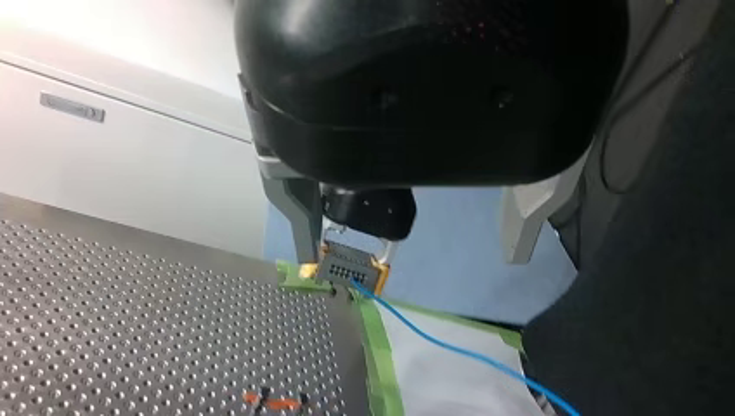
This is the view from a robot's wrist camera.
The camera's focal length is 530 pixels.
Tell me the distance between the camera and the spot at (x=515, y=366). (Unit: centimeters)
Approx. 83.7 cm.
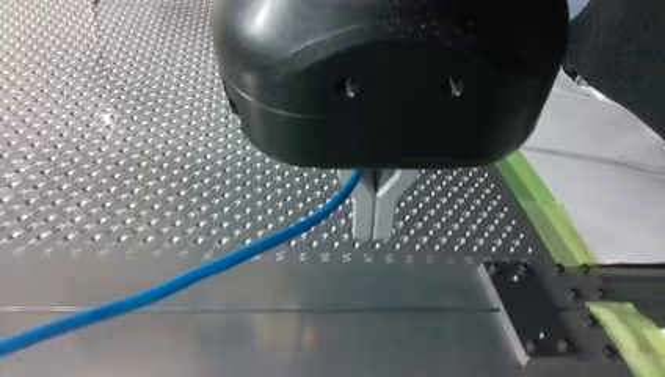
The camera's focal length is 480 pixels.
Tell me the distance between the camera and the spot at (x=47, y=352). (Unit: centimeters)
Approx. 31.2 cm.
